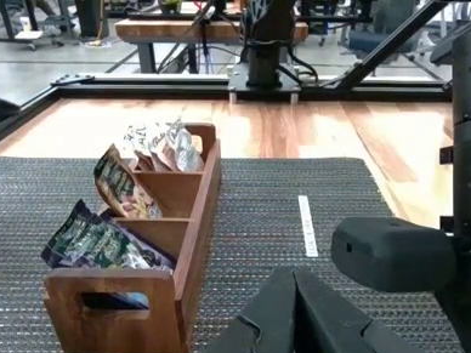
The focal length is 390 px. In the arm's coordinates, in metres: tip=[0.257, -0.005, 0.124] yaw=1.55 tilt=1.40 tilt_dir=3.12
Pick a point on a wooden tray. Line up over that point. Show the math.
Wooden tray: pixel (157, 248)
Where the gripper would land: below the picture
Offset right in the picture ≈ -0.095 m
Offset up in the picture ≈ 0.172 m
Picture right, in the arm's axes = (cos(yaw), sin(yaw)) = (cos(1.55), sin(1.55)) = (0.021, 1.000)
Picture up, in the arm's axes = (-sin(yaw), cos(yaw)) = (-1.000, 0.021)
Move = offset right × picture right + offset up × picture up = -0.095 × (0.021, 1.000) + 0.172 × (-1.000, 0.021) = (-0.174, -0.091) m
New position = tip + move = (0.257, -0.005) + (-0.174, -0.091) = (0.083, -0.096) m
Distance to move = √((-0.174)² + (-0.091)²) = 0.196 m
Lined up already (within 0.02 m)? 0.196 ≥ 0.02, so no
